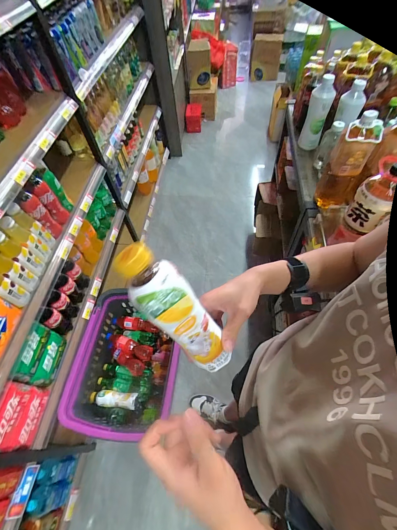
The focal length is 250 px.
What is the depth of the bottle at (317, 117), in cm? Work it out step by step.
Edge pixels: (330, 73), (304, 150)
True span ≈ 34.7 cm
Span in pixels = √((330 − 304)² + (150 − 73)²) = 81 px
Depth = focal length × true span ÷ span in pixels = 250 × 34.7 ÷ 81 = 107.1 cm
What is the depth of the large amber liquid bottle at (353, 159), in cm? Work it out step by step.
Edge pixels: (376, 111), (319, 207)
True span ≈ 36.6 cm
Span in pixels = √((376 − 319)² + (207 − 111)²) = 112 px
Depth = focal length × true span ÷ span in pixels = 250 × 36.6 ÷ 112 = 81.7 cm
